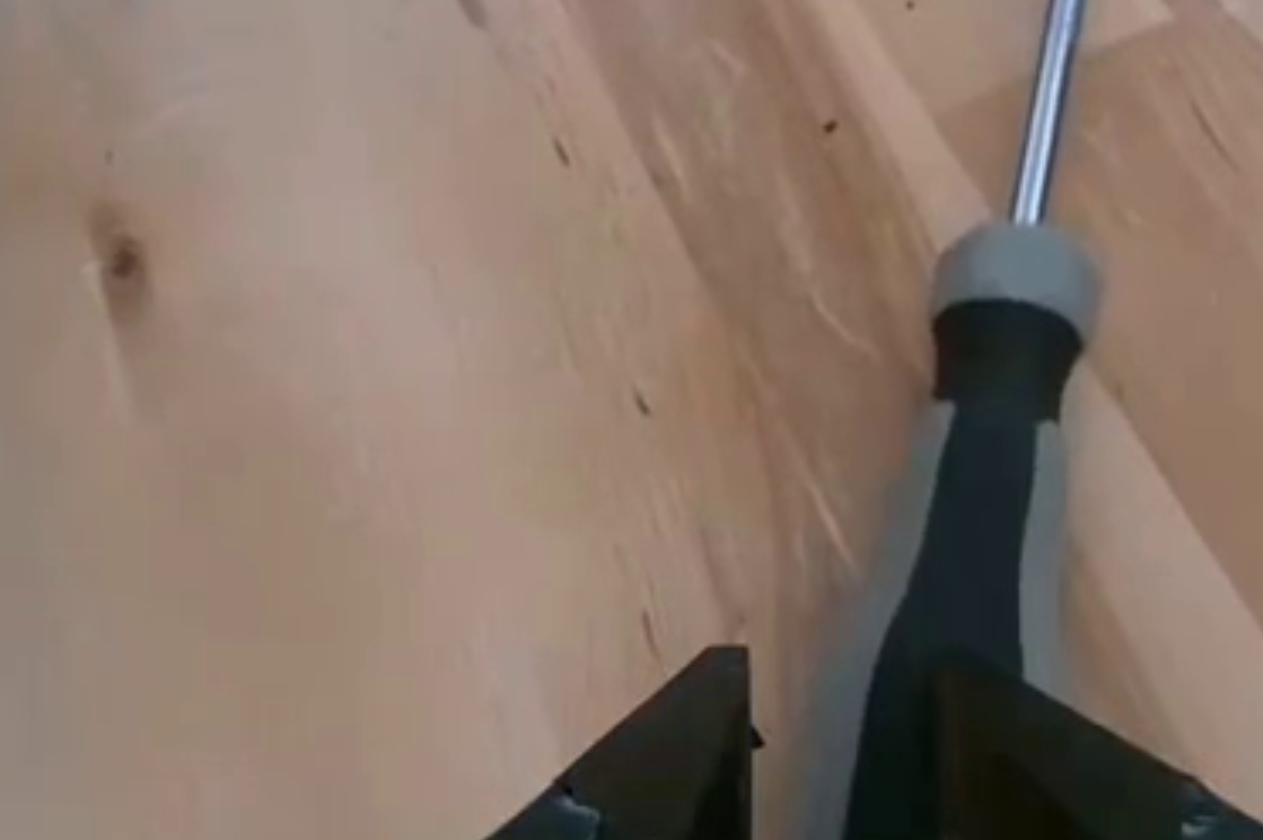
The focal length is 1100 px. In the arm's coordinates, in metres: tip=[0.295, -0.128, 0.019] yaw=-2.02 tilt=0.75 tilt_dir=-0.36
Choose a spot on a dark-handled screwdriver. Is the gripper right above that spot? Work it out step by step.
Dark-handled screwdriver: at (959, 563)
Where the gripper would land: (859, 736)
Offset right in the picture ~ 0.014 m
Offset up in the picture ~ 0.020 m
Picture right, in the arm's axes = (cos(yaw), sin(yaw)) = (cos(-2.02), sin(-2.02)) = (-0.434, -0.901)
Picture up, in the arm's axes = (-sin(yaw), cos(yaw)) = (0.901, -0.434)
Move = offset right * picture right + offset up * picture up = 0.014 * (-0.434, -0.901) + 0.020 * (0.901, -0.434) = (0.012, -0.021) m
Target = tip + move = (0.295, -0.128) + (0.012, -0.021) = (0.307, -0.149) m
Length of the move = sqrt(0.012**2 + (-0.021)**2) = 0.024 m
Lined up (within 0.02 m)? 0.024 >= 0.02, so no
